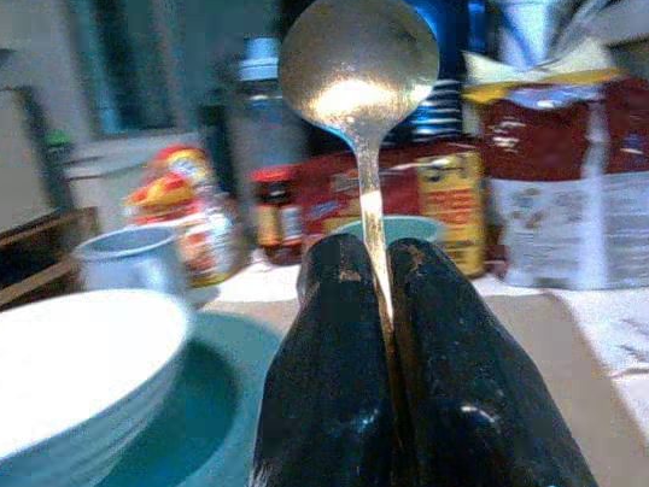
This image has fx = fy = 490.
Prompt: Is the metal spoon seen at (360, 58) less than 10 cm away from where the picture was taken? Write 1 for yes and 0 for no.
Response: 0

Prompt: Is the surface at (45, 397) less than 70 cm away from where the picture was taken? Write 1 for yes and 0 for no.
Response: 1

Prompt: Is the surface at (124, 397) less than 8.4 cm away from where the picture was taken? Write 1 for yes and 0 for no.
Response: 0

Prompt: Is the surface at (376, 35) less than 20 cm away from where the picture was taken? Write 1 for yes and 0 for no.
Response: 1

Prompt: Is the surface at (357, 51) less than 5.5 cm away from where the picture was taken? Write 1 for yes and 0 for no.
Response: 0

Prompt: Is the surface at (620, 63) less than 64 cm away from where the picture was taken? Write 1 for yes and 0 for no.
Response: 1

Prompt: In this picture, how far from the camera is the surface at (177, 269) (cm)? Number only.
Response: 41

Prompt: I want to know how far the surface at (475, 1) is from the camera. Answer in cm. Number only.
Response: 55

